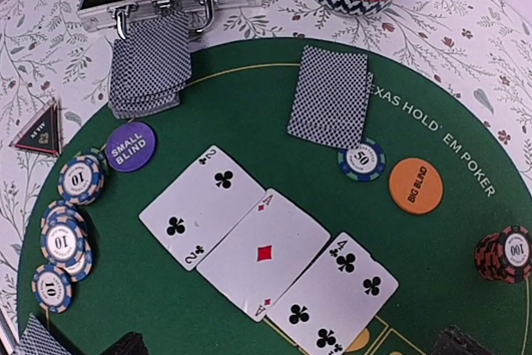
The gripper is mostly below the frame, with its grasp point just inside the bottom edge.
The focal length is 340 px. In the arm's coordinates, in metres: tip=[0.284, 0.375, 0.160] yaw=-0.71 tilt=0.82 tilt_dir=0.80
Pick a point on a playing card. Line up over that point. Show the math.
Playing card: at (273, 245)
Where the gripper would land: (278, 328)
Gap right in the picture ≈ -0.003 m
Gap up in the picture ≈ 0.062 m
Picture right, in the arm's axes = (cos(yaw), sin(yaw)) = (cos(-0.71), sin(-0.71)) = (0.758, -0.652)
Picture up, in the arm's axes = (-sin(yaw), cos(yaw)) = (0.652, 0.758)
Move = gap right × picture right + gap up × picture up = -0.003 × (0.758, -0.652) + 0.062 × (0.652, 0.758) = (0.038, 0.049) m
New position = tip + move = (0.284, 0.375) + (0.038, 0.049) = (0.322, 0.424) m
Length of the move = √(0.038² + 0.049²) = 0.062 m
Lined up before moving (within 0.02 m)? 0.062 ≥ 0.02, so no
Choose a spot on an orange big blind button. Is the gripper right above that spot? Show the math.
Orange big blind button: at (416, 185)
Where the gripper would land: (278, 328)
Gap right in the picture ≈ 0.115 m
Gap up in the picture ≈ 0.108 m
Picture right, in the arm's axes = (cos(yaw), sin(yaw)) = (cos(-0.71), sin(-0.71)) = (0.758, -0.652)
Picture up, in the arm's axes = (-sin(yaw), cos(yaw)) = (0.652, 0.758)
Move = gap right × picture right + gap up × picture up = 0.115 × (0.758, -0.652) + 0.108 × (0.652, 0.758) = (0.158, 0.007) m
New position = tip + move = (0.284, 0.375) + (0.158, 0.007) = (0.442, 0.382) m
Length of the move = √(0.158² + 0.007²) = 0.158 m
Lined up (within 0.02 m)? 0.158 ≥ 0.02, so no
